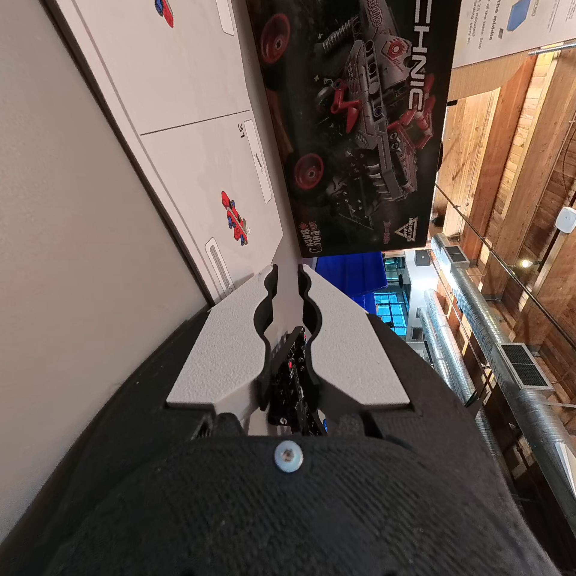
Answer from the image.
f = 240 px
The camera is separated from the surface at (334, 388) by 0.067 meters.
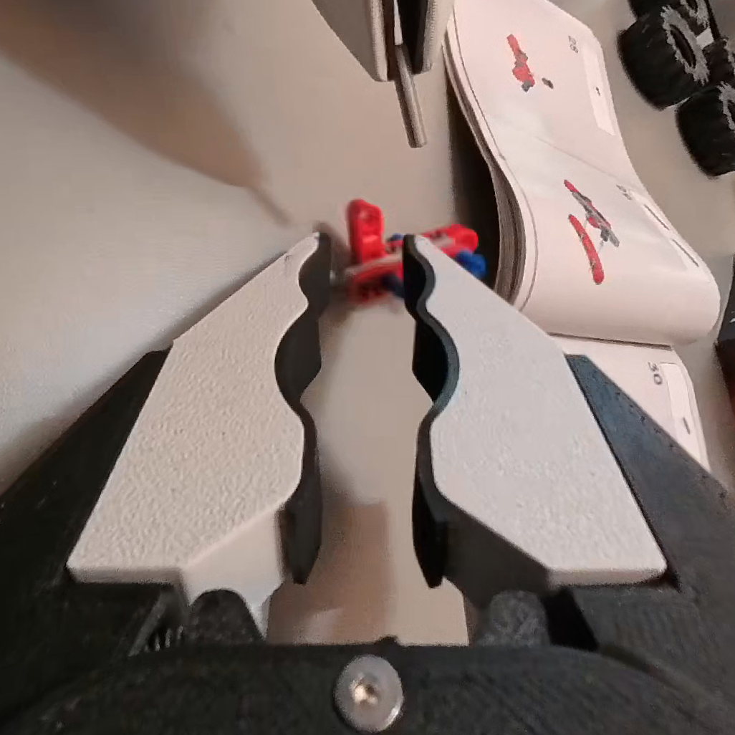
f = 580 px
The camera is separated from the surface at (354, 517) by 0.153 meters.
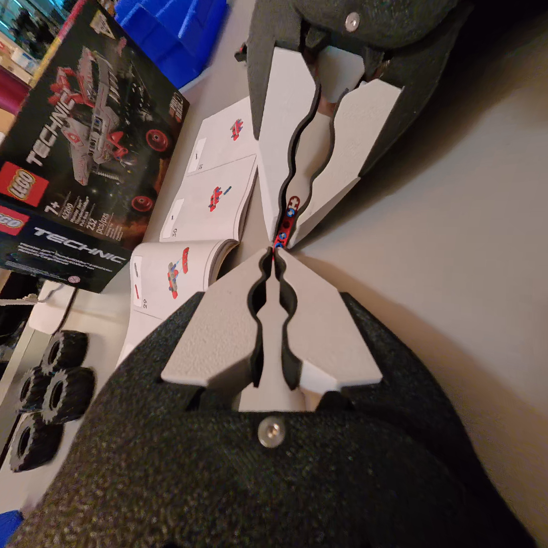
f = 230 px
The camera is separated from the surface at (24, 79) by 1.468 meters.
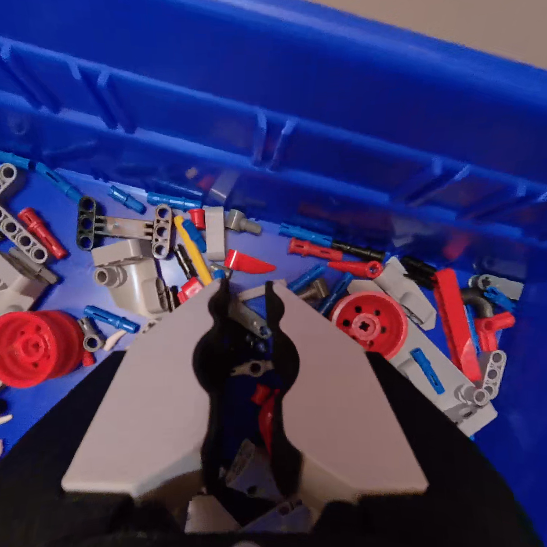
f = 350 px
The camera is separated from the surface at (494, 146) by 0.090 meters.
